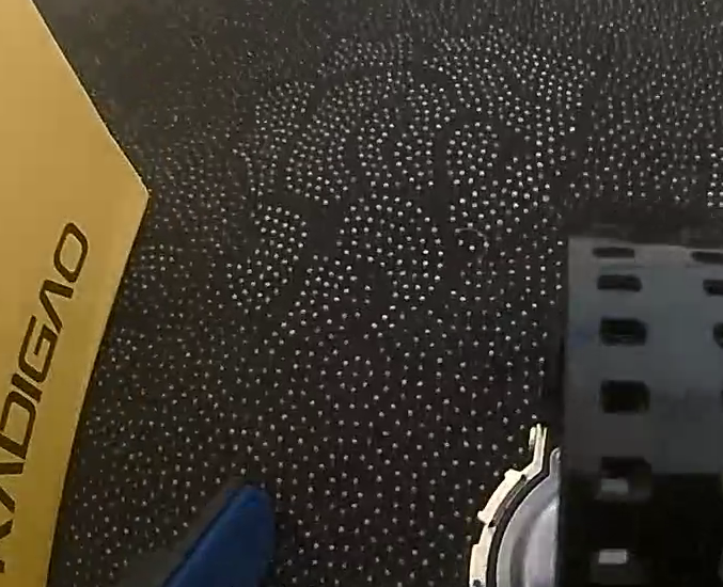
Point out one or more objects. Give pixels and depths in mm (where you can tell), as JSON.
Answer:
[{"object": "holed rubber strap", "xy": [677, 508]}, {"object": "dark dotted cloth", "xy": [425, 114], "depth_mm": 163}]

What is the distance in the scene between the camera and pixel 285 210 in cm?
15.7

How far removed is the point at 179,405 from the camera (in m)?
0.137

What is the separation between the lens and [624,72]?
0.156m

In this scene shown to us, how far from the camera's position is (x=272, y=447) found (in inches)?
5.00

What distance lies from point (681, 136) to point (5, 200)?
15.1 cm

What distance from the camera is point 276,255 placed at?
5.95 inches

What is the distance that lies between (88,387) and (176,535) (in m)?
0.044

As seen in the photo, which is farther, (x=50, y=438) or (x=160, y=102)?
(x=160, y=102)

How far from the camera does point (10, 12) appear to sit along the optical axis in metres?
0.107

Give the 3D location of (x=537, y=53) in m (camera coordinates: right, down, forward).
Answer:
(0.046, -0.066, 0.167)

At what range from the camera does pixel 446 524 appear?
111mm

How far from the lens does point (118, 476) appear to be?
133 millimetres

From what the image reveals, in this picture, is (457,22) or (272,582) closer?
(272,582)

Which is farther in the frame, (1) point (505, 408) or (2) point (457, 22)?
(2) point (457, 22)

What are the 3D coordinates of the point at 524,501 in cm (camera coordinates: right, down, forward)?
(2.5, 3.3, 9.9)

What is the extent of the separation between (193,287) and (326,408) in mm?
47
